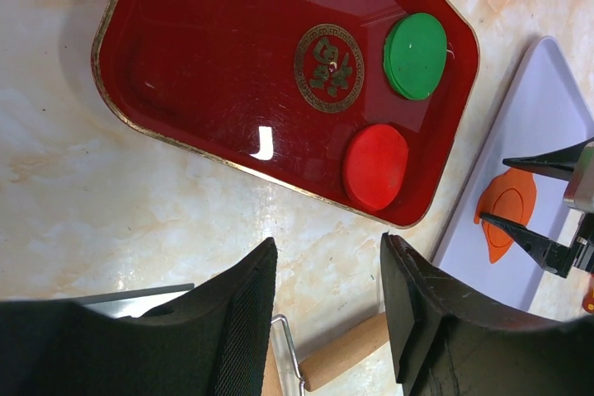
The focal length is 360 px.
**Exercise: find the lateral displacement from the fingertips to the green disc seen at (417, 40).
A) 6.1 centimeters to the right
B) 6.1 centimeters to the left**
A) 6.1 centimeters to the right

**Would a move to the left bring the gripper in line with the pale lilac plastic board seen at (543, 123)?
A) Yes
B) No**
B) No

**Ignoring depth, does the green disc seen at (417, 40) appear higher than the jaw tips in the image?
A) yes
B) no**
A) yes

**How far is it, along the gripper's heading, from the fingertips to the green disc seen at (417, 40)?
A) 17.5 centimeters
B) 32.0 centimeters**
A) 17.5 centimeters

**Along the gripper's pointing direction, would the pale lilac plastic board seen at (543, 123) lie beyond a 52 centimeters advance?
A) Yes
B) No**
B) No

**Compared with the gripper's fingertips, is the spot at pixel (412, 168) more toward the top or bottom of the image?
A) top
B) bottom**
A) top

